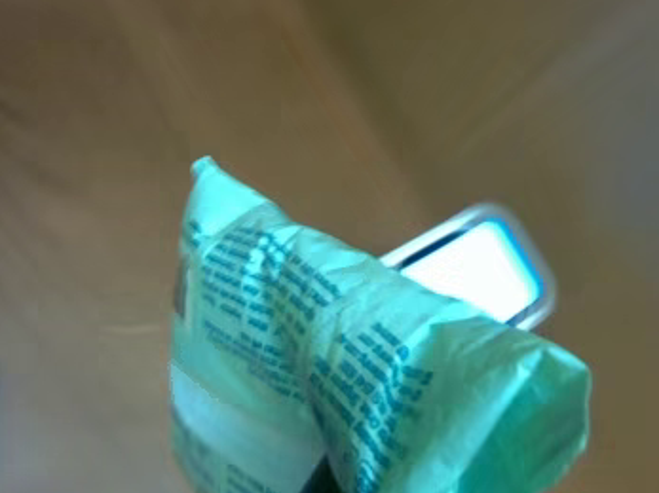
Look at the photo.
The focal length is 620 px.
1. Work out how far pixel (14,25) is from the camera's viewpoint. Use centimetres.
About 41.7 centimetres from the camera.
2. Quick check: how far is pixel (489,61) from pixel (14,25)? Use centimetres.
Approximately 31.6 centimetres.
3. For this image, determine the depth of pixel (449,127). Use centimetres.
Close to 48.7 centimetres.
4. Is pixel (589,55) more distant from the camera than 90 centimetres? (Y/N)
N.
